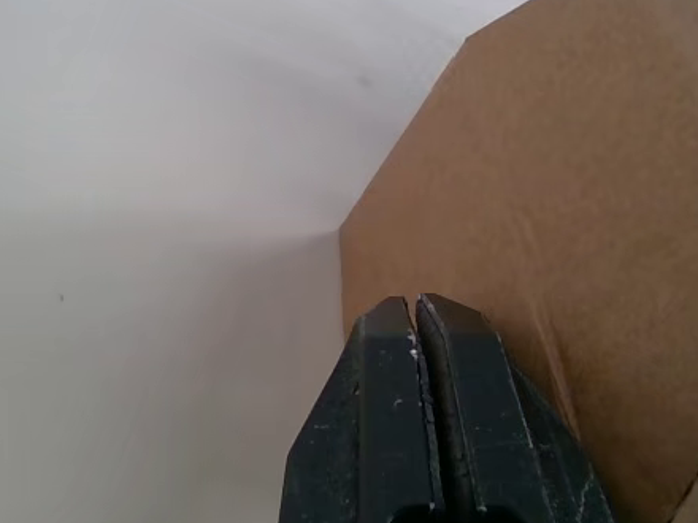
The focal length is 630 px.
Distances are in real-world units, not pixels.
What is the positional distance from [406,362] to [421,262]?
0.134 ft

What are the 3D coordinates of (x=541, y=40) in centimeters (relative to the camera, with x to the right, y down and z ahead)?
(3.0, -3.5, 9.9)

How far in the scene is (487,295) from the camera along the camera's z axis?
0.311ft

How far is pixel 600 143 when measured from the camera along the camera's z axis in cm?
8.4

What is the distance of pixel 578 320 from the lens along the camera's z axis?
7.9 centimetres

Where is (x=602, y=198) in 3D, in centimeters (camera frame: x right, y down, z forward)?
(3.3, -0.8, 8.1)

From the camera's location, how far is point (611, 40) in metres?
0.09

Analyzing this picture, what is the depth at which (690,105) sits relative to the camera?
0.247 ft

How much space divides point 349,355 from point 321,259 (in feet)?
0.23

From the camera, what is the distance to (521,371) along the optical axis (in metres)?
0.08

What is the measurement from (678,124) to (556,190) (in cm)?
1.8

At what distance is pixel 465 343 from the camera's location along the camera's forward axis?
0.08 m

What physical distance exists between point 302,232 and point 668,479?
9.9 centimetres

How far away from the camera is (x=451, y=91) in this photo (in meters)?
0.12

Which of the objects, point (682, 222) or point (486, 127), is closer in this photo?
point (682, 222)

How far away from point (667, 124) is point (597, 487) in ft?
0.15

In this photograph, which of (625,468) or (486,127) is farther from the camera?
(486,127)

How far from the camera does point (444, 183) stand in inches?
4.35

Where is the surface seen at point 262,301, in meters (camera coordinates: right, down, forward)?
(-0.018, 0.008, 0.130)

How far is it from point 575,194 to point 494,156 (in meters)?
0.02

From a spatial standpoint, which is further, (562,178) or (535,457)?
(562,178)
